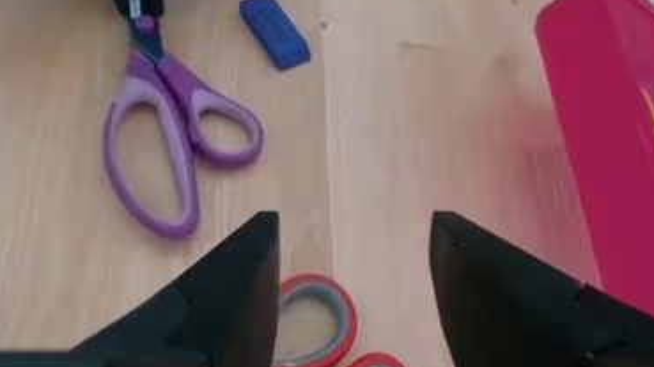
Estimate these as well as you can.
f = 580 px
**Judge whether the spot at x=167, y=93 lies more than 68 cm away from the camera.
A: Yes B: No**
B

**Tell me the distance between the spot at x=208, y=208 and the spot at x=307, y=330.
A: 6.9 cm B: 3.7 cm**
A

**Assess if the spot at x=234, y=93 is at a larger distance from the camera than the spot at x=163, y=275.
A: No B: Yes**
B

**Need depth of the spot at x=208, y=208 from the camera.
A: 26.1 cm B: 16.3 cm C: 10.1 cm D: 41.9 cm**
A

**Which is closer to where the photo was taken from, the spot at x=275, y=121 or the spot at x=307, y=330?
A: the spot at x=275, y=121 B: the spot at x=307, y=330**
B

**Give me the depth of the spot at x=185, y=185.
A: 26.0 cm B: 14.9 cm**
A

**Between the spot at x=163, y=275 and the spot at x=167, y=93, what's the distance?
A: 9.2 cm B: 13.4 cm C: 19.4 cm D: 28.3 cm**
A

